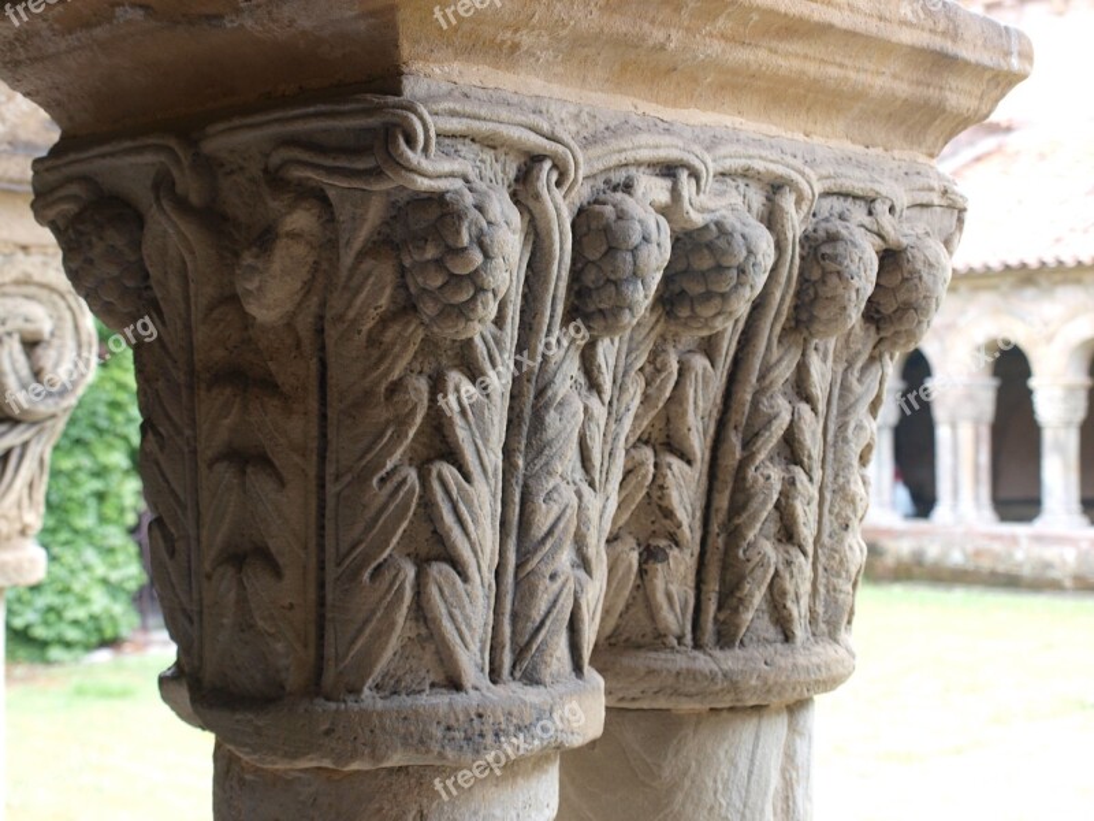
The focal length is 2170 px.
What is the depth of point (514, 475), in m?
1.507
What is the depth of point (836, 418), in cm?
178.0
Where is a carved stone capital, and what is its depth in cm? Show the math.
Position in the image: (495, 412)
Edge pixels: (147, 412), (878, 405)
Apparent size = sqrt((878 - 147)^2 + (412 - 405)^2) = 731 px
Real size: about 51.4 cm
Distance from the camera = focal length * real size / apparent size = 2170 * 51.4 / 731 = 152.6 cm
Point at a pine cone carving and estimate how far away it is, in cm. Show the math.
Position in the image: (460, 256)
Edge pixels: (449, 338), (469, 185)
Apparent size = sqrt((469 - 449)^2 + (338 - 185)^2) = 154 px
Real size: about 10.1 cm
Distance from the camera = focal length * real size / apparent size = 2170 * 10.1 / 154 = 142.3 cm
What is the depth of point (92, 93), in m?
1.605
